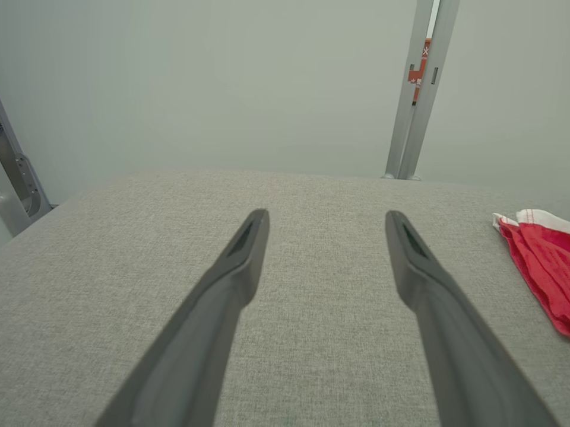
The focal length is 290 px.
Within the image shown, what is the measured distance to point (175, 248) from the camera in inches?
11.47

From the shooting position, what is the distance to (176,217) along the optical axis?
0.34 m

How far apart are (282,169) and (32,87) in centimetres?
62.5

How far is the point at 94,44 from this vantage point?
0.64m

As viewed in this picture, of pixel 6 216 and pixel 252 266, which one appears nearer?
pixel 252 266

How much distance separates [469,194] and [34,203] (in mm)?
1091

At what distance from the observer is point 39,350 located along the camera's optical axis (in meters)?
0.21

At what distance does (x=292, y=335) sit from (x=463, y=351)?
0.17m

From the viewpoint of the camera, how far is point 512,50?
1.748ft

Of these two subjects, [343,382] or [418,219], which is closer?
[343,382]

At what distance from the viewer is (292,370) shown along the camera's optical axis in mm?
191

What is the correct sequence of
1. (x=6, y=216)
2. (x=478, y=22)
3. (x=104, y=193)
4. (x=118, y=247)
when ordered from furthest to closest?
(x=6, y=216) → (x=478, y=22) → (x=104, y=193) → (x=118, y=247)

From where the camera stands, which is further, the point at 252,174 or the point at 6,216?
the point at 6,216

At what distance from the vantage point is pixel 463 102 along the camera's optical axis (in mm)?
604

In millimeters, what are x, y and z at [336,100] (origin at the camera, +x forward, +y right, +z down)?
(642, 118, -257)

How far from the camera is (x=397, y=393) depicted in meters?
0.17

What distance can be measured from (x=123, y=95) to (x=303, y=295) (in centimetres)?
69.8

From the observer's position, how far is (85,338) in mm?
217

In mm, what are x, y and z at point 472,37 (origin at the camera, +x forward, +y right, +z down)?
(534, 379, -359)

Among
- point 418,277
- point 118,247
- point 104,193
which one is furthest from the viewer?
point 104,193

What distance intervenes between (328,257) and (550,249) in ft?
0.68

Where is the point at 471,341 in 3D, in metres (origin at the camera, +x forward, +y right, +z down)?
(0.058, 0.040, 0.028)
